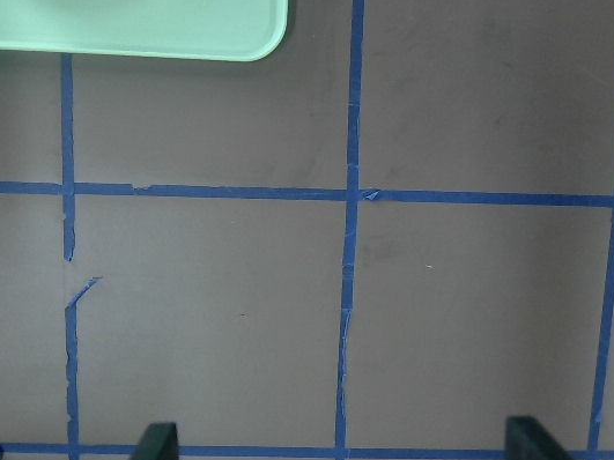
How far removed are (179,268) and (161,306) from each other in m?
0.039

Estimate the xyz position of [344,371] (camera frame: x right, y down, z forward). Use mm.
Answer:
(34, 131, 494)

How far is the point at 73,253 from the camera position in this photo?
0.469 metres

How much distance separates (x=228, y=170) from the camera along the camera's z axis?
1.533 ft

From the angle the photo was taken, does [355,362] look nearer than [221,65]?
No

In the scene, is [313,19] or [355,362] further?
[355,362]

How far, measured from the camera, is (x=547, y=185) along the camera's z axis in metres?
0.482

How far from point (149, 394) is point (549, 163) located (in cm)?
41.7

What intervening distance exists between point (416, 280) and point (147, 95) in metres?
0.286

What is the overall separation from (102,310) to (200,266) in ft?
0.318

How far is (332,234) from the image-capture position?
47.9 centimetres

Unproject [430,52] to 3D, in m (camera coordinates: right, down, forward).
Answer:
(0.106, -0.152, 0.464)

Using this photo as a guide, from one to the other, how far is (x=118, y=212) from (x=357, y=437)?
30.2 centimetres

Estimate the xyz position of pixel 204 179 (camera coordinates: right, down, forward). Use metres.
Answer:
(-0.090, -0.044, 0.467)

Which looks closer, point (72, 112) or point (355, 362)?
point (72, 112)

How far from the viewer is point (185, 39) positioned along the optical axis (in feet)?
1.484

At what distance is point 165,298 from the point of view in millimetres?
478

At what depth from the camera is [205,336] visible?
0.484 meters

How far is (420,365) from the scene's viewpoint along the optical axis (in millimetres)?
497

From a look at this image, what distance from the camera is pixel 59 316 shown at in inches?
18.70

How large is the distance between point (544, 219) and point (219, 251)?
29.3 centimetres
